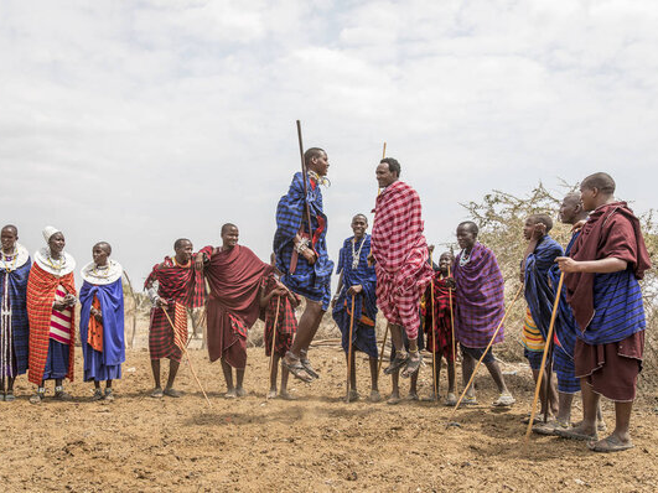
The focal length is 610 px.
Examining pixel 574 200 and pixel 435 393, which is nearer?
pixel 574 200

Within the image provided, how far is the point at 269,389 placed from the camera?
7985 millimetres

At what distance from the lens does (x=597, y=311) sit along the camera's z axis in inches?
188

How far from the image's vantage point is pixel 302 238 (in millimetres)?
6533

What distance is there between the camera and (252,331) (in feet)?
42.6

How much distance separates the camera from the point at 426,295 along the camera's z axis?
24.8 feet

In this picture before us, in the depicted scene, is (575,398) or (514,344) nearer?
(575,398)

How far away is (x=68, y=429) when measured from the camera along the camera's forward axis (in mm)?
6035

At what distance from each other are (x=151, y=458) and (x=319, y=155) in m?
3.48

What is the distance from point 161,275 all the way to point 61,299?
1.28 metres

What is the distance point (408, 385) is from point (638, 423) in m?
3.25

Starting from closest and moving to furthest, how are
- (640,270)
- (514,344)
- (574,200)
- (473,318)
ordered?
(640,270)
(574,200)
(473,318)
(514,344)

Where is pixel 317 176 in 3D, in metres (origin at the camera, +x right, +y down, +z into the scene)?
(-0.12, -0.77, 6.64)

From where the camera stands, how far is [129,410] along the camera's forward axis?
703cm

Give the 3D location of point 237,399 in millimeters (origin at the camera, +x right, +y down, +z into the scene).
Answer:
(-1161, 1937, 7669)

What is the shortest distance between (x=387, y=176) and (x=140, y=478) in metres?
3.69

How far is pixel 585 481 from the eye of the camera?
165 inches

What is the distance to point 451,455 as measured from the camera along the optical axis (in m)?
4.85

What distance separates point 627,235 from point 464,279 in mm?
2633

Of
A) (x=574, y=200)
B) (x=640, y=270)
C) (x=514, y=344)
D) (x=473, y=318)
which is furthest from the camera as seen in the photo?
(x=514, y=344)

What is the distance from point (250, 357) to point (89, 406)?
3864 mm

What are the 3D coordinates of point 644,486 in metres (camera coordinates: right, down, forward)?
(2.13, 1.62, 4.12)

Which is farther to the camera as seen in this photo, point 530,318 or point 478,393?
point 478,393
